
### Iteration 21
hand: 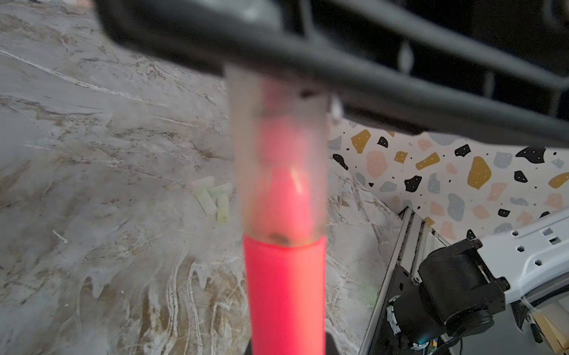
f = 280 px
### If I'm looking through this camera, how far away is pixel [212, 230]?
35.7 cm.


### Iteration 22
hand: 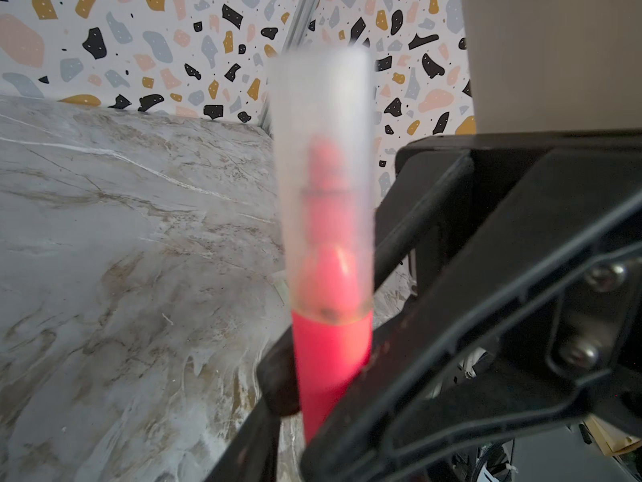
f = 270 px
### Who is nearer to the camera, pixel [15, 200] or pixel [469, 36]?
Pixel [469, 36].

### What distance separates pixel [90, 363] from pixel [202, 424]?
11.1 cm.


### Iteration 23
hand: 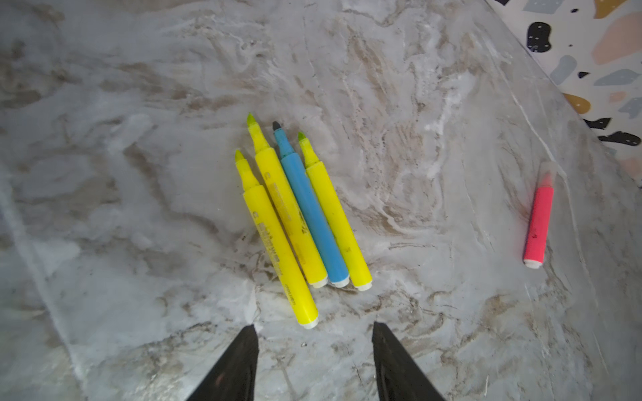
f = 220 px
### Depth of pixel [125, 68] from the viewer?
14.0 cm.

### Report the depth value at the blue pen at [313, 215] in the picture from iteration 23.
16.4 cm.


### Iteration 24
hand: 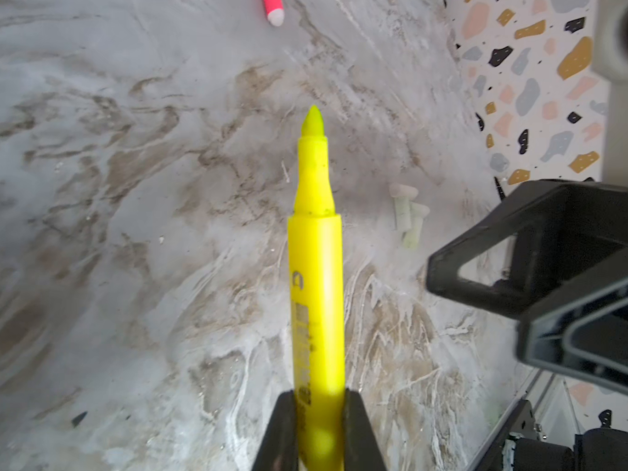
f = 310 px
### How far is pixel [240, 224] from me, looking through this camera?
22.3 cm.

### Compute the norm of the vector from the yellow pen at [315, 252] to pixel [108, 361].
14.1 cm.

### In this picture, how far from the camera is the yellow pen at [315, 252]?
8.1 cm.

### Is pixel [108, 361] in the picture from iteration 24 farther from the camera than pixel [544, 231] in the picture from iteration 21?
No.

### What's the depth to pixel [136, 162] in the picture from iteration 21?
37.5 cm.

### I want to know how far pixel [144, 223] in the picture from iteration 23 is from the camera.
13.7 cm.

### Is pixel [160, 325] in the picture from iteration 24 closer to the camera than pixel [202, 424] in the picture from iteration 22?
Yes.

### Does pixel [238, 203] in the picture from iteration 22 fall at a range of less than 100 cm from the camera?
Yes.

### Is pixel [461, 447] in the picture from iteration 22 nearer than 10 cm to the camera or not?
Yes.

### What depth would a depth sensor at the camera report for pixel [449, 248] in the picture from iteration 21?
33.3 cm.

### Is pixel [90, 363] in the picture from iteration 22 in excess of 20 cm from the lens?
Yes.

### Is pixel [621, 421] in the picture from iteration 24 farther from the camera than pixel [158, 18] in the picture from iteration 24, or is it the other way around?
Pixel [621, 421] in the picture from iteration 24.

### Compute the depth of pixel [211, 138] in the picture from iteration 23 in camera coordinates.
15.4 cm.

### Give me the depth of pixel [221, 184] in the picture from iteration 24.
22.1 cm.

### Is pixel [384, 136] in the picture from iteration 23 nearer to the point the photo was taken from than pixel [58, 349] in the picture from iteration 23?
No.

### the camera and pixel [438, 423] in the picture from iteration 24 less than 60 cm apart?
Yes.

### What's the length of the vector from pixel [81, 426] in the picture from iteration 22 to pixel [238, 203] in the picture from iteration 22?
35.3 cm.

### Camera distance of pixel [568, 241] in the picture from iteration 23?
30.8 cm.

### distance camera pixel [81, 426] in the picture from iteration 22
21.7 cm.

